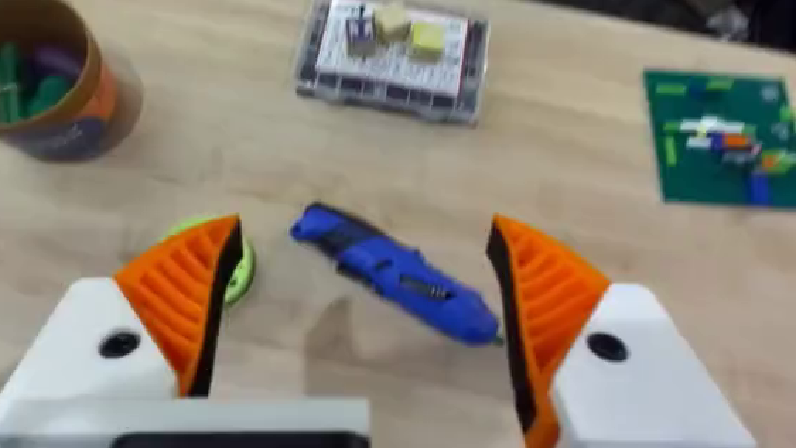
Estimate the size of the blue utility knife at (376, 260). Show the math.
Real size ≈ 20.0 cm
Opposite edges: (302, 214), (496, 334)
Apparent size = sqrt((496 - 302)^2 + (334 - 214)^2) = 228 px
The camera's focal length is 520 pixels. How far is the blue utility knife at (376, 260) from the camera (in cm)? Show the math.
Depth = focal length * real size / apparent size = 520 * 20.0 / 228 = 45.6 cm
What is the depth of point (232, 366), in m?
0.46
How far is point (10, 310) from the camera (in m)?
0.47
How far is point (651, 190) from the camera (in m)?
0.53
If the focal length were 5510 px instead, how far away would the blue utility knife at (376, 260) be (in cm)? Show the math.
Depth = focal length * real size / apparent size = 5510 * 20.0 / 228 = 483.3 cm
